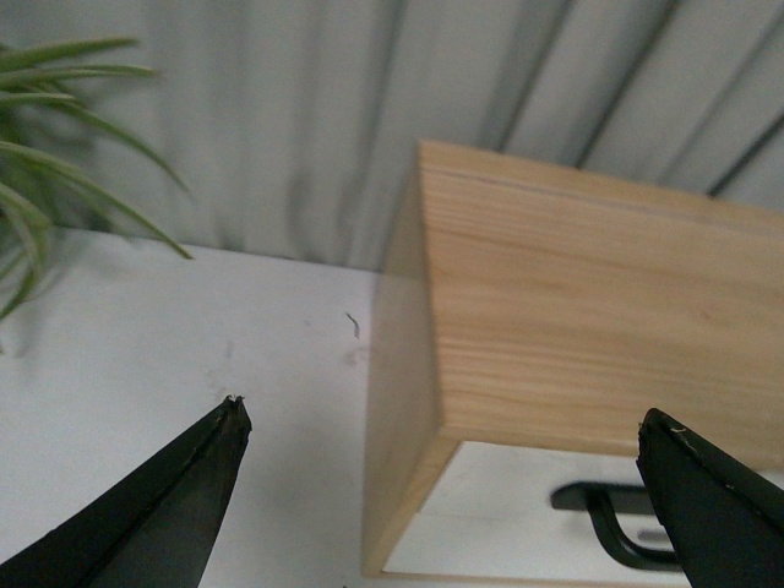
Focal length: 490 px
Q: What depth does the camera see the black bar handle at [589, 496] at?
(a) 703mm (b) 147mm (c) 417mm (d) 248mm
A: d
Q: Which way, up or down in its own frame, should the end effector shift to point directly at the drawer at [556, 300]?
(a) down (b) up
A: a
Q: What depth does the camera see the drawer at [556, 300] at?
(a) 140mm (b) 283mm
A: b
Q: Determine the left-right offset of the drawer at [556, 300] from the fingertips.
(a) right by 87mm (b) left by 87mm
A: a
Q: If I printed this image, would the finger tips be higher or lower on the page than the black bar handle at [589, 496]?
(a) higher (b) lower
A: a
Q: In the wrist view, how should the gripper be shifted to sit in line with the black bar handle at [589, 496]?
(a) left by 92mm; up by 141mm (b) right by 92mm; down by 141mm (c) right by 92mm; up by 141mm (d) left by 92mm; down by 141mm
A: b
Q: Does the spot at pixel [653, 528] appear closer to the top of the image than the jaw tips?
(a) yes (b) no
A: b
